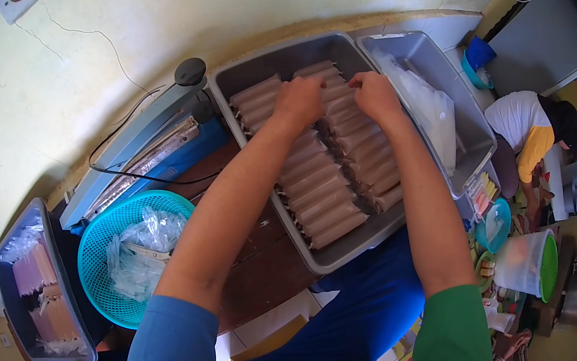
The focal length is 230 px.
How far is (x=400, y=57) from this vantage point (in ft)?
1.799

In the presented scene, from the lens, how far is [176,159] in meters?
0.383

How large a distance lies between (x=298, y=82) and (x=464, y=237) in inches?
13.10

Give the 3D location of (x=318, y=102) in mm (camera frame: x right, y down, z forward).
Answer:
(49, -124, 348)

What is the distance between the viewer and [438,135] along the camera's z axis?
469 mm

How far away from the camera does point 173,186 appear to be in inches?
16.58

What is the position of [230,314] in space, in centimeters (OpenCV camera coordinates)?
(-11.6, 27.2, 39.2)

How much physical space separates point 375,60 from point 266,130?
0.277 m

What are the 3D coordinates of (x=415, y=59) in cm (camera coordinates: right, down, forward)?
(38.5, -36.5, 53.1)

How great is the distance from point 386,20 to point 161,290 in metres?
0.855

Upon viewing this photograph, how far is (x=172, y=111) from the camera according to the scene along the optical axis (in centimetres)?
28.9

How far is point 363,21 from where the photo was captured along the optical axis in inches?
20.74

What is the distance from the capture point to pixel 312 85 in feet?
1.107

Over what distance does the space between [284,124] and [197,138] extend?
17.6 cm

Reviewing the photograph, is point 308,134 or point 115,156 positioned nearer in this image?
point 115,156

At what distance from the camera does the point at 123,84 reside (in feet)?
1.021

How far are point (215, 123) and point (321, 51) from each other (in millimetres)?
275

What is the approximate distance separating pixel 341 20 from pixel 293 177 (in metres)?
0.479

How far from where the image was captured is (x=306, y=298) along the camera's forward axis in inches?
26.46
